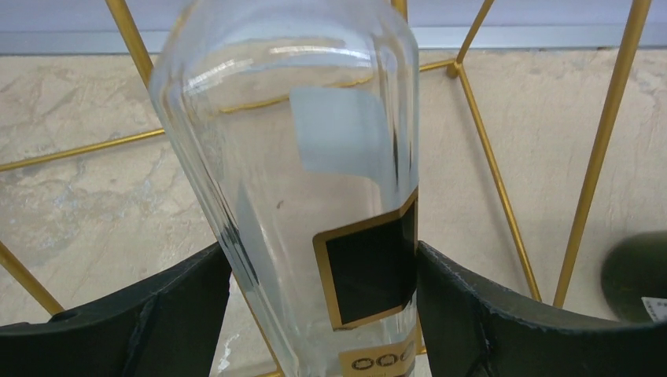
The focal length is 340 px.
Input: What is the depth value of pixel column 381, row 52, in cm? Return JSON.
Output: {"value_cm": 8.2}
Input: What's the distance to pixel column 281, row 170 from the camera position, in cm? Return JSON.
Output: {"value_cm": 9.0}
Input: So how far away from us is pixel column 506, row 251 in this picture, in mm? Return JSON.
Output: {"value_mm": 237}
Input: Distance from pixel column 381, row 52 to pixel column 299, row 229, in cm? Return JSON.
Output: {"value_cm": 5.3}
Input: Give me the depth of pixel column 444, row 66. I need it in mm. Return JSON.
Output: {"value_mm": 269}
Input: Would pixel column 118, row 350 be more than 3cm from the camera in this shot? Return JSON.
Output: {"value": true}
